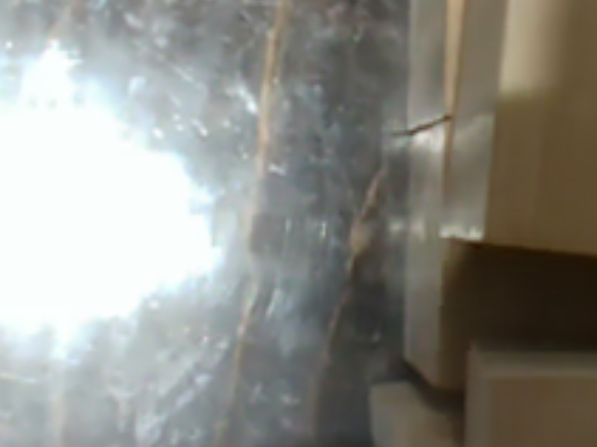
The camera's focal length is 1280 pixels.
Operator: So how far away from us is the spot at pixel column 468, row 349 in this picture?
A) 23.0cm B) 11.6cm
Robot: A
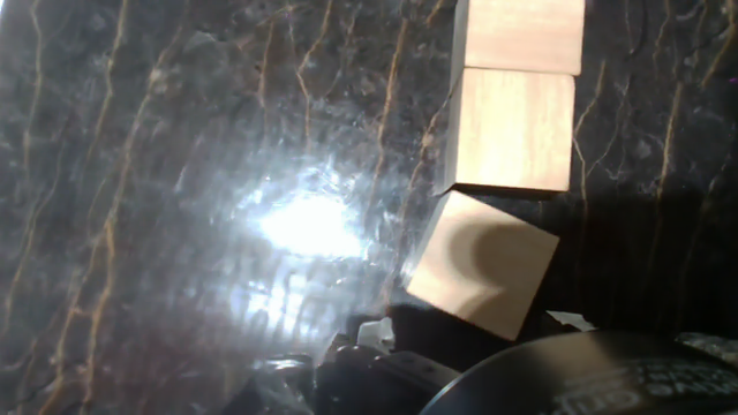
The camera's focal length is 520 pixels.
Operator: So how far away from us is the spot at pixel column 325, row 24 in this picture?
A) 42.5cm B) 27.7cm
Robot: B
